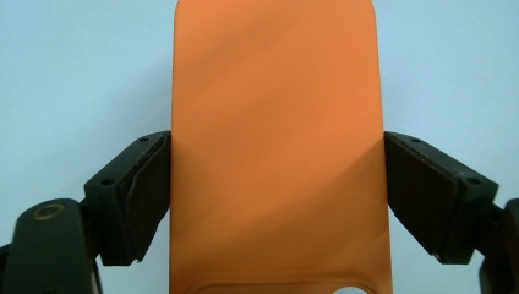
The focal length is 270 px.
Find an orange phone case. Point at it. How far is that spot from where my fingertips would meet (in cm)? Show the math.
Where the fingertips would meet: at (283, 151), depth ~ 11.2 cm
Orange phone case: at (279, 229), depth ~ 8.3 cm
Ahead = object depth - fingertip depth = 8.3 - 11.2 = -2.9 cm
Right of the fingertips ~ -0.4 cm
Down from the fingertips ~ 2.4 cm
Total distance = sqrt(ahead**2 + right**2 + down**2) = sqrt((-2.9)**2 + (-0.4)**2 + 2.4**2) = 3.8 cm
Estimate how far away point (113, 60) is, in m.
0.190
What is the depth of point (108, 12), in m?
0.195
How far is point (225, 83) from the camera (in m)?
0.086
